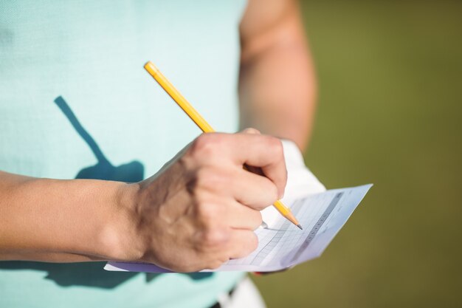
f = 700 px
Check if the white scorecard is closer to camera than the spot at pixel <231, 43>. yes
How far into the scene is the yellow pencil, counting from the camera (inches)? about 20.4 inches
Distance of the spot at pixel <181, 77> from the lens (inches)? about 24.1 inches
